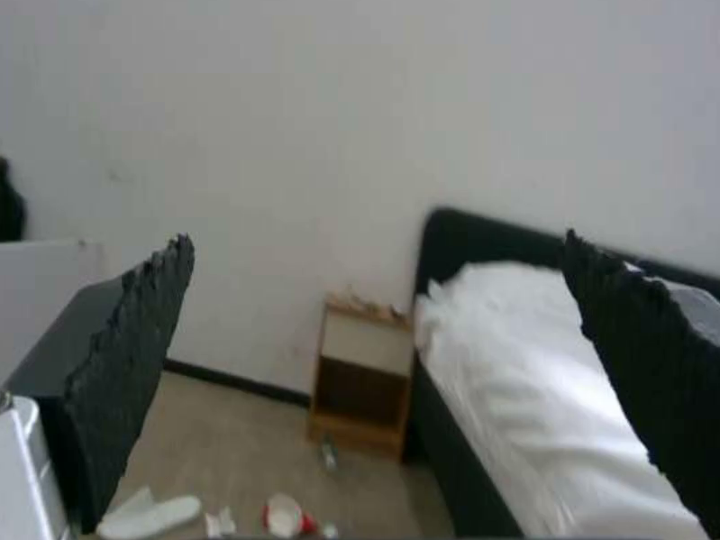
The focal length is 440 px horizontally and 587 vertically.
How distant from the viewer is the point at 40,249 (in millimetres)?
1566

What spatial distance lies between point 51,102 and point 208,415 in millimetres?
1353

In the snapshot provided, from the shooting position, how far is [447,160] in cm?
208.5

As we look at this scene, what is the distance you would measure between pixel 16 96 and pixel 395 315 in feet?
6.355

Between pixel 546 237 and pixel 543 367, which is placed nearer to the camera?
pixel 543 367

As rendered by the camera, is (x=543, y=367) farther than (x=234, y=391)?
No

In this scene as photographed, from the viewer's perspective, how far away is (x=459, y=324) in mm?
1384

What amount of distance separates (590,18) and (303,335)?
1725 mm

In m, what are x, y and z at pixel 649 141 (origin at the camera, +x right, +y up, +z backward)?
(1.350, 0.450, -2.097)

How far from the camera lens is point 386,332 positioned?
1810 mm

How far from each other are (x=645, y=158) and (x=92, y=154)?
103.03 inches

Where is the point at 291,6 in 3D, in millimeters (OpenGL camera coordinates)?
(-314, 907, -1978)

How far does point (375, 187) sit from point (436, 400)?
0.879 metres

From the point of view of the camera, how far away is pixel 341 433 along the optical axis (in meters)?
1.839

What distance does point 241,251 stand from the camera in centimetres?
208.7

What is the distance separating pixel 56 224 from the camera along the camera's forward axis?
2022mm

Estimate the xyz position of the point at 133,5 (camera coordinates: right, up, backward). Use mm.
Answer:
(-1048, 919, -1957)

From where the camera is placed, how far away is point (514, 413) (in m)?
0.864

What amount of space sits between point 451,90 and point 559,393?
149.3 cm

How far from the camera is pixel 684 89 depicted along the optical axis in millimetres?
2068

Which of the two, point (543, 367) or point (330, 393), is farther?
point (330, 393)
